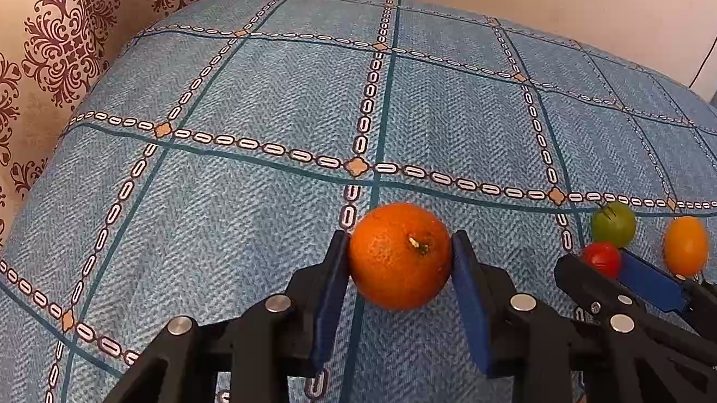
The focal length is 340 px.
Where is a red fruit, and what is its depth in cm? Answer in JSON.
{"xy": [602, 255], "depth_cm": 14.8}
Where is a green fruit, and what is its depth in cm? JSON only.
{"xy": [614, 223], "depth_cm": 16.2}
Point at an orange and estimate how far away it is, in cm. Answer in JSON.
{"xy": [400, 258], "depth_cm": 10.3}
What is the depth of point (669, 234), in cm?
17.1
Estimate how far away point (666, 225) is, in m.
0.193
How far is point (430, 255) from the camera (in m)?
0.105
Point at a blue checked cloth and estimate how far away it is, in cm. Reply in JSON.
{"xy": [270, 113], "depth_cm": 19.7}
